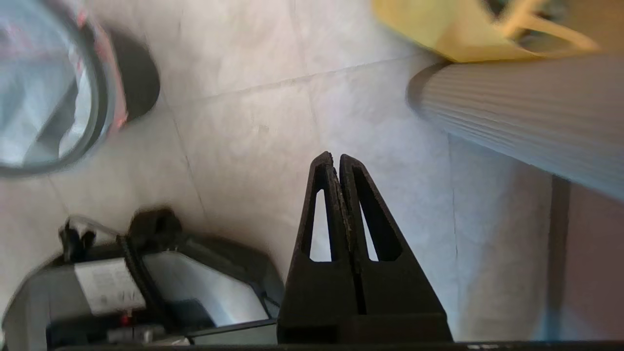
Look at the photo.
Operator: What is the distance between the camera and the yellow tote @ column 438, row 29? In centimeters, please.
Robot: 53.7
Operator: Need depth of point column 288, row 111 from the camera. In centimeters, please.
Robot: 68.9
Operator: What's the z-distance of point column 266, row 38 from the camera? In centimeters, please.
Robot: 64.2
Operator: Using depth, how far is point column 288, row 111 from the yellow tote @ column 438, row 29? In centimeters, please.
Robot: 32.8
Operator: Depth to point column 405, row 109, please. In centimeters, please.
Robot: 70.1
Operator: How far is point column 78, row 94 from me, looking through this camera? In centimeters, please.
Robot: 41.8
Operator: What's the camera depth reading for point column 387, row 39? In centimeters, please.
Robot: 65.5
